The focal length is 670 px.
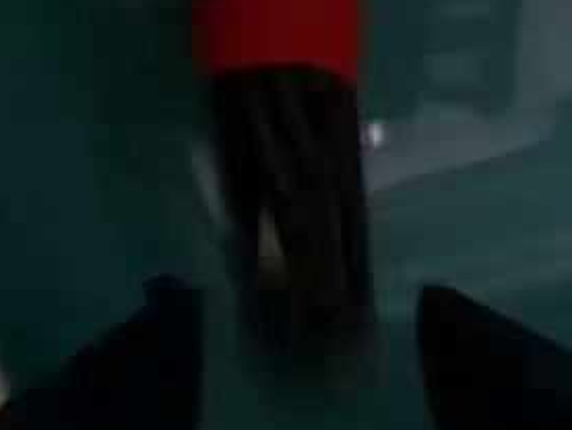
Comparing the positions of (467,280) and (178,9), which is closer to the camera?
(178,9)

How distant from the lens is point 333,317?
0.147m

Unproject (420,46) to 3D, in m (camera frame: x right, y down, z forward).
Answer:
(0.028, -0.035, 0.141)

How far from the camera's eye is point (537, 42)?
5.54 inches

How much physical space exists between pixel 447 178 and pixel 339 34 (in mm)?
48

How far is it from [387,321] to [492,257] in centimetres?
3.0

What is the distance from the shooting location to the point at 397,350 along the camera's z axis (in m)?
0.173

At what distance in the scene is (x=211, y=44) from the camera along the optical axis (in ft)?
0.395

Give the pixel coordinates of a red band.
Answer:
(275,29)

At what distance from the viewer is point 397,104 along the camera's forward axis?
145 mm

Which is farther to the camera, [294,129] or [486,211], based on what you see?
[486,211]

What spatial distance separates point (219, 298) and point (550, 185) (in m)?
0.081

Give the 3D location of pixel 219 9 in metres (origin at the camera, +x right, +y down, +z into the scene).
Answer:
(-0.012, -0.036, 0.117)

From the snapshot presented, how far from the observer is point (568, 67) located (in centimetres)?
14.3

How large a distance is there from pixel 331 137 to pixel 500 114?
4.3 centimetres

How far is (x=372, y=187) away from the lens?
15.3 cm

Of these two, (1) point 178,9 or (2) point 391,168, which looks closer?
(1) point 178,9

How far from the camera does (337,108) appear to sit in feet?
0.421
